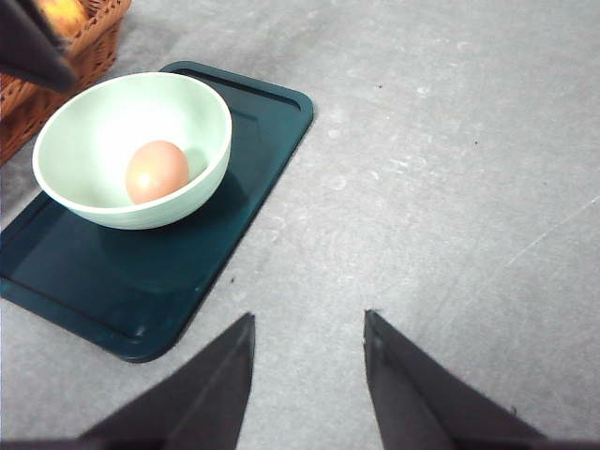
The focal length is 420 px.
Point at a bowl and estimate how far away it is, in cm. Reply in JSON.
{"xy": [86, 144], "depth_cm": 32.2}
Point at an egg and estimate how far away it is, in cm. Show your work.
Location: (157, 171)
Edges: (126, 179), (186, 159)
Span in pixels = √((186 - 126)² + (179 - 159)²) = 63 px
True span ≈ 4.5 cm
Depth = focal length · true span / span in pixels = 420 · 4.5 / 63 = 30.0 cm
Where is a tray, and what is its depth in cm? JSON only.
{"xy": [124, 290], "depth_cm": 29.2}
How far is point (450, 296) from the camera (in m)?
0.291
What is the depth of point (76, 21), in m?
0.375
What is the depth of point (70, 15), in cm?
37.1
